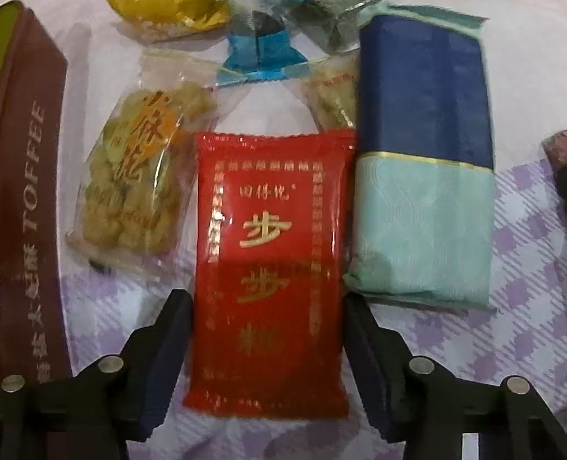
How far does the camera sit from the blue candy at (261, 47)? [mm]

Roughly 139mm

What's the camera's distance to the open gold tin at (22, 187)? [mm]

Roughly 105mm

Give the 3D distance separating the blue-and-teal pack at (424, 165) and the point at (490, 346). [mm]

Roughly 79mm

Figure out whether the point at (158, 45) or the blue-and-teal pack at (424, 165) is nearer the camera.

The blue-and-teal pack at (424, 165)

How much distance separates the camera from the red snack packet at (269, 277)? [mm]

Roughly 115mm

